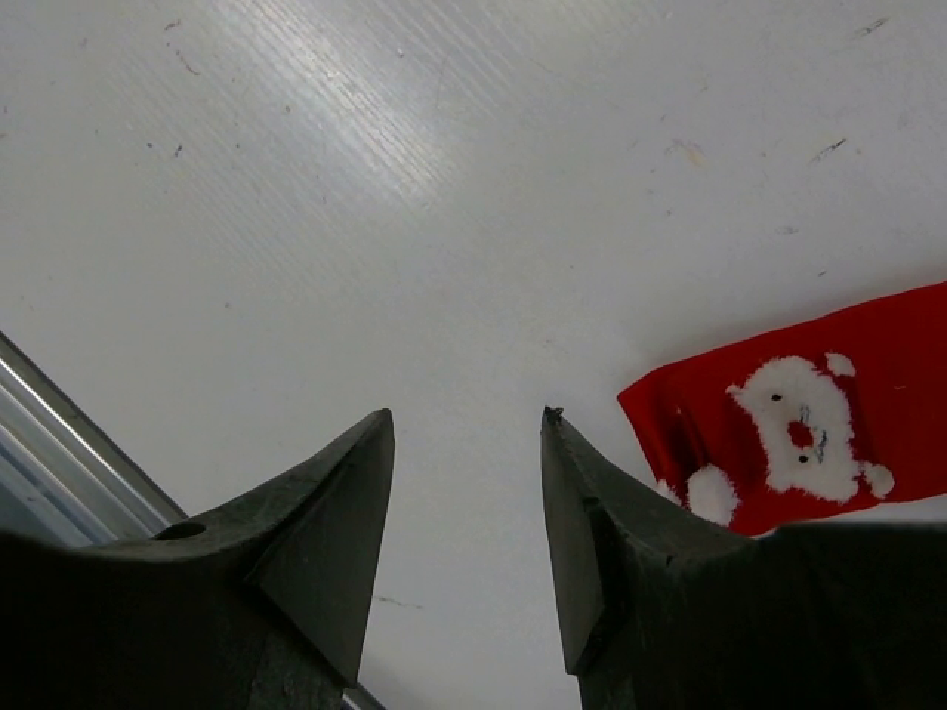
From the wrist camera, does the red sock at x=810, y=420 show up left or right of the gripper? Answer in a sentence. In this image, the red sock at x=810, y=420 sits on the gripper's right.
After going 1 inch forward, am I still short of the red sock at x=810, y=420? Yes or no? yes
